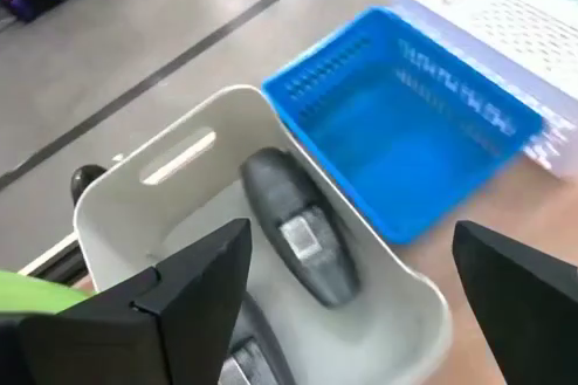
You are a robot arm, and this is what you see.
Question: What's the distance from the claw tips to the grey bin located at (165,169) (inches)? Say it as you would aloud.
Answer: Eight inches.

